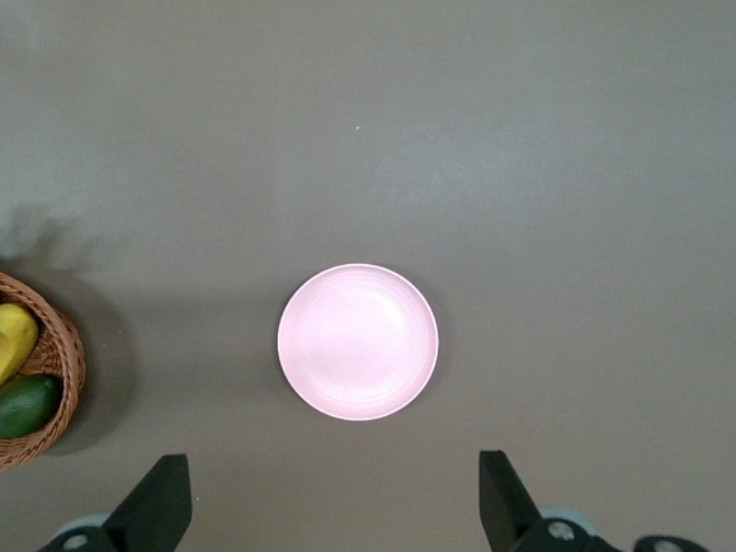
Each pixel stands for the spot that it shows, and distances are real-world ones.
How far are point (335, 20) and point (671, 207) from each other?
0.468m

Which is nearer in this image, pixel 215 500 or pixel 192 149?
pixel 192 149

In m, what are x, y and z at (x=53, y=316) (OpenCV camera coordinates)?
(-0.357, 0.046, 0.553)

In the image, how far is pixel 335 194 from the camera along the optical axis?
0.604 m

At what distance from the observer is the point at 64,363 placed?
1.830 ft

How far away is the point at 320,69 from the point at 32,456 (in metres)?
0.573

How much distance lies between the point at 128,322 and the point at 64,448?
19.3 cm

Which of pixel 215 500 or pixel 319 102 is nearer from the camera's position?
pixel 319 102

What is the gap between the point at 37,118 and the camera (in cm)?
59.9

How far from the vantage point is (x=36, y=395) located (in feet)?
1.862

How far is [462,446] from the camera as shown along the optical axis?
0.630 meters

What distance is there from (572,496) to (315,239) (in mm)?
473

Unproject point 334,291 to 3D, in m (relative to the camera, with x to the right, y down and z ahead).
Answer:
(-0.041, 0.019, 0.606)

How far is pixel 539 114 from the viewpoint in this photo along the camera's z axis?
0.593m

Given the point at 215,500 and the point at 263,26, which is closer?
the point at 263,26

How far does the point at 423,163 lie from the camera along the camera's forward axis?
23.62 inches

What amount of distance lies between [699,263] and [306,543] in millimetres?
621

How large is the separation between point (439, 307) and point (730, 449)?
0.424 m

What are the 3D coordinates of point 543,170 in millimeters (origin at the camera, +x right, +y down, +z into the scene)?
(214, -128, 599)

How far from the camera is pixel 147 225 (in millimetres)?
609

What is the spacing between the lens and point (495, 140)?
597 millimetres
